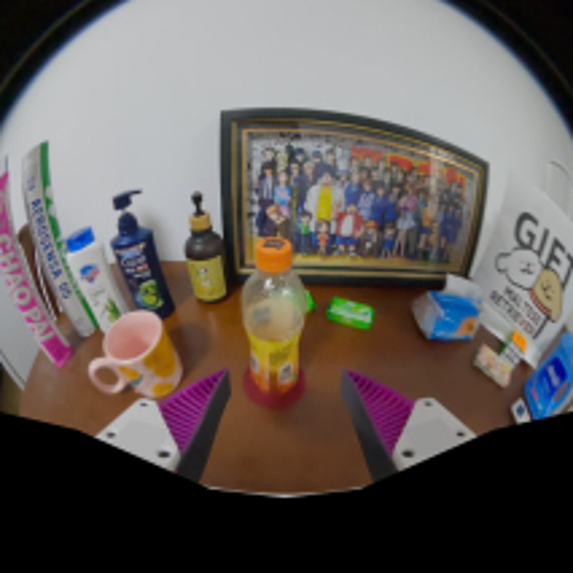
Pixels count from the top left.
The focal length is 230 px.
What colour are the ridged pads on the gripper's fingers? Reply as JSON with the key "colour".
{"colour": "purple"}
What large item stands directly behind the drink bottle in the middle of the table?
A framed group picture
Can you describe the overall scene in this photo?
A gripper with two purple ridged fingers reaches toward a brown table set against a pale wall. The table holds a drink bottle, a mug, pump bottles and various small packets. A large framed picture of a crowd of characters stands at the back.
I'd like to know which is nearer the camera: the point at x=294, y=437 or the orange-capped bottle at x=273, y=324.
the orange-capped bottle
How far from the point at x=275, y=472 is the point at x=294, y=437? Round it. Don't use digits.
two inches
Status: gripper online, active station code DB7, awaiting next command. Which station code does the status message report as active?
The active station code is DB7.
